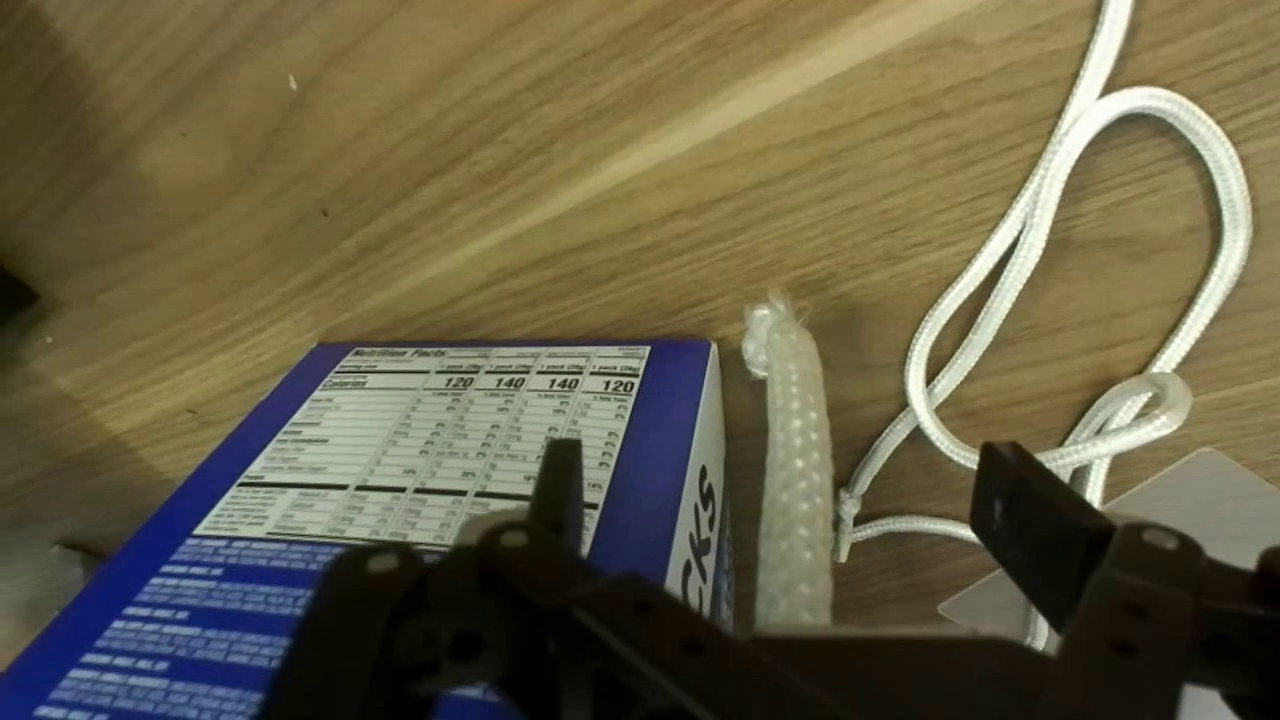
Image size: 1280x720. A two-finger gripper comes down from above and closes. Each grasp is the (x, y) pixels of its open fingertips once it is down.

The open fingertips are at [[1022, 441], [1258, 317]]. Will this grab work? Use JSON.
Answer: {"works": true}

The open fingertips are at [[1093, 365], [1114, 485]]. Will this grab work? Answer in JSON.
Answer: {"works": false, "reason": "finger_hits_object"}

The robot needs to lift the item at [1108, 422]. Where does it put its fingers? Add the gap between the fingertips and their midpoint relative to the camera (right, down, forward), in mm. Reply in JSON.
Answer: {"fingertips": [[1018, 410], [1191, 447]], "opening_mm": 58, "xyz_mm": [155, 22, 247]}

